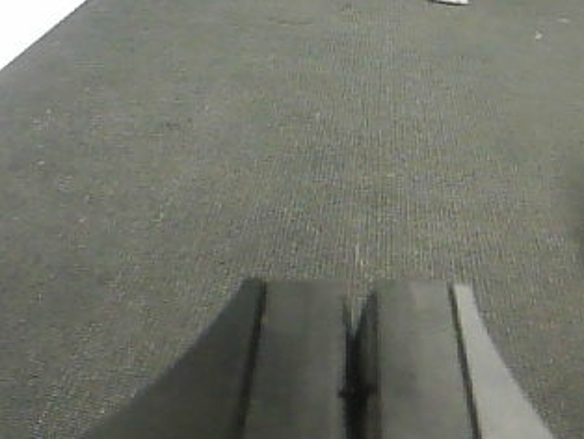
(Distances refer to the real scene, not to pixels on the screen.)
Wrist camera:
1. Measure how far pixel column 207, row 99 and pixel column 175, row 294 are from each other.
22.2 cm
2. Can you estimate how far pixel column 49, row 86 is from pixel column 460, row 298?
51.6 cm
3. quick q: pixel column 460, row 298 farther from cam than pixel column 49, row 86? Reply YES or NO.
NO
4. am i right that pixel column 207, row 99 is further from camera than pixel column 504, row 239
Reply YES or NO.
YES
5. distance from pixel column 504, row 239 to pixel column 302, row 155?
12.4 cm
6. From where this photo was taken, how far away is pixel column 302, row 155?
50.4 cm
